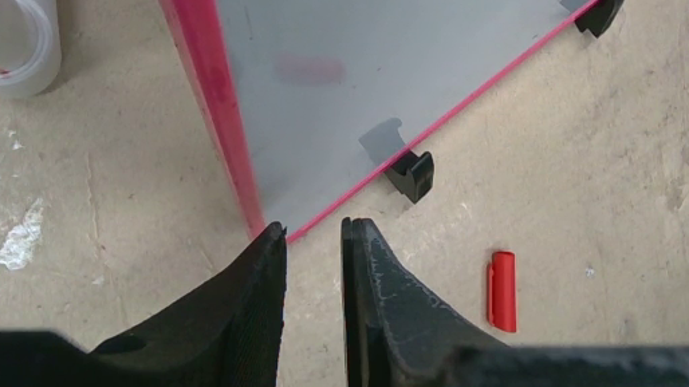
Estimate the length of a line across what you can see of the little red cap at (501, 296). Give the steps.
True span ≈ 4.1 cm
Endpoints: (501, 251), (501, 330)
Span in pixels = 330 − 251 = 79 px
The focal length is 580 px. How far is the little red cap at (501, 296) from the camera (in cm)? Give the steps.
Distance from the camera = focal length × true span ÷ span in pixels = 580 × 4.1 ÷ 79 = 30.1 cm
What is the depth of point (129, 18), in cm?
24.8
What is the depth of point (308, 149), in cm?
16.9
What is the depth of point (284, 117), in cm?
13.9
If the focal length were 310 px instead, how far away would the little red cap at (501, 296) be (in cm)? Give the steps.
Distance from the camera = focal length × true span ÷ span in pixels = 310 × 4.1 ÷ 79 = 16.1 cm
